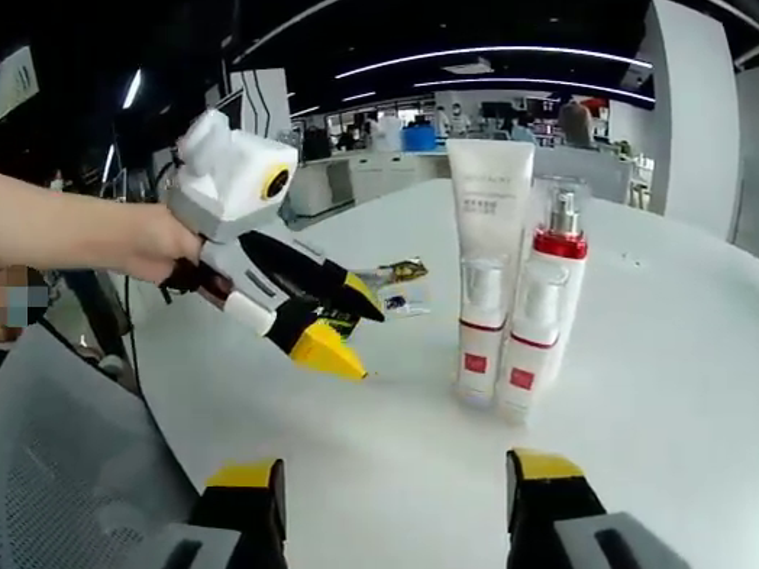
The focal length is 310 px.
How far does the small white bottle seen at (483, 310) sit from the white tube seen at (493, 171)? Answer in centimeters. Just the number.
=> 9.3
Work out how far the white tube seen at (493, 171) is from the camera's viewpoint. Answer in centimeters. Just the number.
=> 17.5
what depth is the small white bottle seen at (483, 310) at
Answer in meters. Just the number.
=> 0.175
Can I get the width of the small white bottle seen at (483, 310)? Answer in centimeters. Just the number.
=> 2.7
